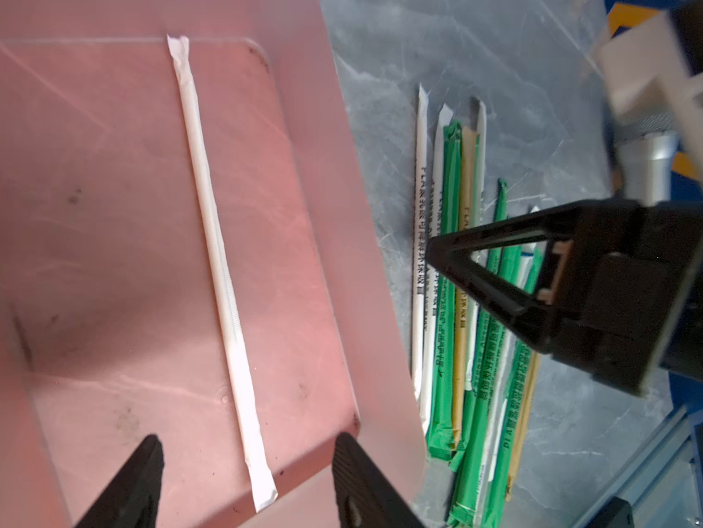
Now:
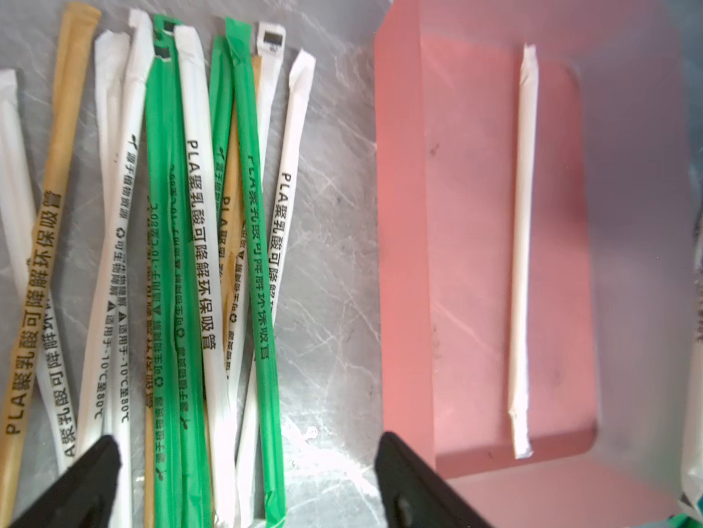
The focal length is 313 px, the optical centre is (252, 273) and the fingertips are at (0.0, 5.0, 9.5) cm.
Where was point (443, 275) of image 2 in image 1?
[127, 343]
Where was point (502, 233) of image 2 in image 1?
[199, 266]
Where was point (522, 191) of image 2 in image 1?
[206, 213]
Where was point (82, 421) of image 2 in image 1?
out of view
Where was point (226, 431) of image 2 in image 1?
out of view
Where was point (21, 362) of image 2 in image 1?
out of view
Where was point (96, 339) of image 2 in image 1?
out of view
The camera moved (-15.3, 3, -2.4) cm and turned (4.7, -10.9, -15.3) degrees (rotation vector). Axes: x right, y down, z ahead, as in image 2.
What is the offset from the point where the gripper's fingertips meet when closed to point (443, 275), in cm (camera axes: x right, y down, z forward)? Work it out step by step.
In image 1: (127, 343)
Lens distortion: small
With the camera's turn undone = (127, 343) rotated by (-4.7, 10.9, 15.3) degrees = (173, 339)
Disparity in x = 173 - 443 = -270 px
Pixels from centre = 173 - 252 = -79 px
Depth = (focal length · move right - pixels from centre · move ahead) / disparity = (313 · (-15.3) - (-79) · (-2.4)) / (-270) = (-4788.9 - 189.6) / (-270) = -4978.5 / (-270) = 18.4 cm
Right of the camera = (x - centre x) · depth / focal length = (443 - 252) · 18.4 / 313 = 11.2 cm
Down from the camera = (y - centre y) · depth / focal length = (275 - 273) · 18.4 / 313 = 0.1 cm
From the fingertips = (right, down, depth) - fingertips = (11.2, 0.1, 18.4) - (0.0, 5.0, 9.5) = (11.2, -4.9, 8.9) cm
Between the fingers? no
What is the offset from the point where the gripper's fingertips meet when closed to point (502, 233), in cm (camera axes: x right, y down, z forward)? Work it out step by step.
In image 1: (199, 266)
Lens distortion: small
With the camera's turn undone = (199, 266) rotated by (-4.7, 10.9, 15.3) degrees = (259, 286)
Disparity in x = 259 - 502 = -243 px
Pixels from centre = 259 - 252 = 7 px
Depth = (focal length · move right - pixels from centre · move ahead) / disparity = (313 · (-15.3) - 7 · (-2.4)) / (-243) = (-4788.9 - (-16.8)) / (-243) = -4772.1 / (-243) = 19.6 cm
Right of the camera = (x - centre x) · depth / focal length = (502 - 252) · 19.6 / 313 = 15.7 cm
Down from the camera = (y - centre y) · depth / focal length = (233 - 273) · 19.6 / 313 = -2.5 cm
From the fingertips = (right, down, depth) - fingertips = (15.7, -2.5, 19.6) - (0.0, 5.0, 9.5) = (15.7, -7.5, 10.1) cm
Between the fingers? no
